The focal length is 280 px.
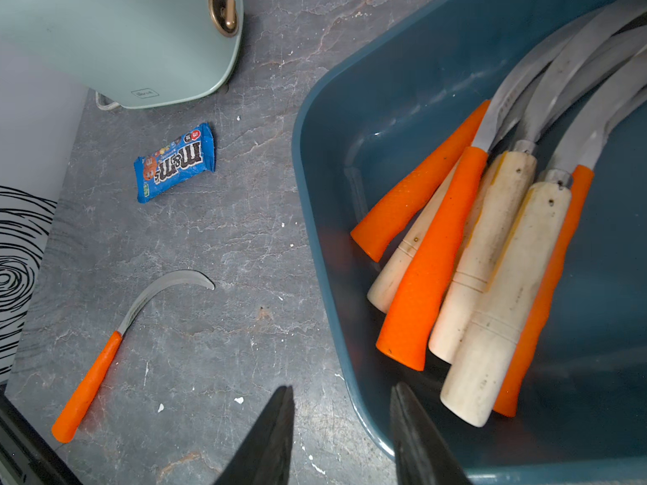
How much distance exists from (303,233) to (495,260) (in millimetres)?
172

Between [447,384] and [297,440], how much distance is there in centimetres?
16.8

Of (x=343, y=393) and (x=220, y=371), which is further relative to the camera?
(x=220, y=371)

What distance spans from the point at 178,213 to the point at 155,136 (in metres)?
0.127

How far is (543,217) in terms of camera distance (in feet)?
0.474

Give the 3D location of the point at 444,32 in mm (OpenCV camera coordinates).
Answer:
(83, -134, 186)

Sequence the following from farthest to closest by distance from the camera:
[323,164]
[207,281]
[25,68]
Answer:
[25,68], [207,281], [323,164]

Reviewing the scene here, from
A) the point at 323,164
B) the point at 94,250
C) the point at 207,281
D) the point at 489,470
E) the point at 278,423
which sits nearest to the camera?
the point at 278,423

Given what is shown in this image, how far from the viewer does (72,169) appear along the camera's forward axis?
50.8 cm

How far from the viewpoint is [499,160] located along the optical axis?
18.1cm

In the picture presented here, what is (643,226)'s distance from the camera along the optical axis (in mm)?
161

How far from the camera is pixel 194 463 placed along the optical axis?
0.305 metres

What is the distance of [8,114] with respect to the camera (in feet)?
1.656

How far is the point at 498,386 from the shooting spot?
13.8 centimetres

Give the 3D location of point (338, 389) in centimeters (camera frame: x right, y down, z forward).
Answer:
(1.4, 11.8, 24.3)

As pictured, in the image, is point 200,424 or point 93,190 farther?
point 93,190

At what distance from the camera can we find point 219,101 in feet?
1.182

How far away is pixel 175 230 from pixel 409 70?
1.034 feet

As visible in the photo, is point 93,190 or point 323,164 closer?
point 323,164

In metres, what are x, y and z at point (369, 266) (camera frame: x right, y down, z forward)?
(0.039, 0.019, 0.230)

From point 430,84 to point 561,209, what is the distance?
0.132 metres

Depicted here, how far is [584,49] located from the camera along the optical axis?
167 millimetres

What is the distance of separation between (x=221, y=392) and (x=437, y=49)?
34.8cm
